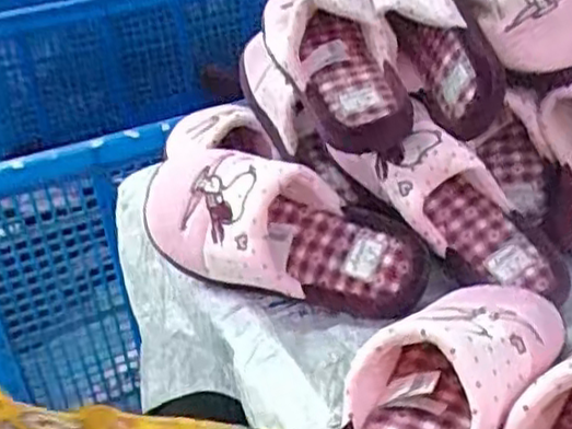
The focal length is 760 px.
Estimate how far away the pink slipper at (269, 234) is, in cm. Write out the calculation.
Edges: (145, 197), (428, 264)
Actual size across the view ~ 22.8 cm
Apparent size = sqrt((428 - 145)**2 + (264 - 197)**2) = 291 px
Depth = focal length * actual size / apparent size = 760 * 22.8 / 291 = 59.5 cm
